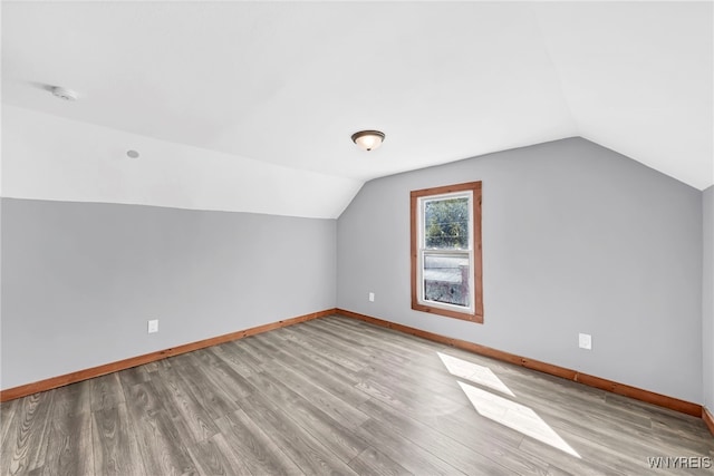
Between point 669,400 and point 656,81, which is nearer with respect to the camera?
point 656,81

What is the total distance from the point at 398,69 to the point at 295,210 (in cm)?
289

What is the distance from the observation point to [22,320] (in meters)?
2.28

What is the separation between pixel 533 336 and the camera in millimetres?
2701

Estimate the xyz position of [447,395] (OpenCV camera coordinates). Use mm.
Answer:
(744, 1287, 2258)

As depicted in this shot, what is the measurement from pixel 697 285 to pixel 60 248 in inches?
202

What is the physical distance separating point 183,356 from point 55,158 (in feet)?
7.16

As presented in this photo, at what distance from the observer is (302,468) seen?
154 centimetres

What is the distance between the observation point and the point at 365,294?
4.34m

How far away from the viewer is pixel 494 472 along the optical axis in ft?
4.93

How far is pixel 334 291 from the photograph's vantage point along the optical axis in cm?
481

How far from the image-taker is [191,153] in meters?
2.77

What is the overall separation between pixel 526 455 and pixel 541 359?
129 centimetres

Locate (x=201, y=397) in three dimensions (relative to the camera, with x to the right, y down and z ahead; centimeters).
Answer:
(-126, 129, 223)

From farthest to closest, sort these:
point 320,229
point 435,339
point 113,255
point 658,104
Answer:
point 320,229 > point 435,339 > point 113,255 > point 658,104

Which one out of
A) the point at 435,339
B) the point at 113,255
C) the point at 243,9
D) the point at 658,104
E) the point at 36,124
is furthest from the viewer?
the point at 435,339

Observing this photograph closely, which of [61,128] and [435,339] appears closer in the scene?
[61,128]

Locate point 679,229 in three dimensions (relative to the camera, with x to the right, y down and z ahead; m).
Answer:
(2.41, -0.07, 2.06)

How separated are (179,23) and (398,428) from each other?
255cm

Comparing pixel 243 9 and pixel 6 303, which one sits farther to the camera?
pixel 6 303

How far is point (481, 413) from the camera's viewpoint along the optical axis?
2016 millimetres

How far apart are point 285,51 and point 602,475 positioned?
9.12 feet

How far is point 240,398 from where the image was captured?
222 cm
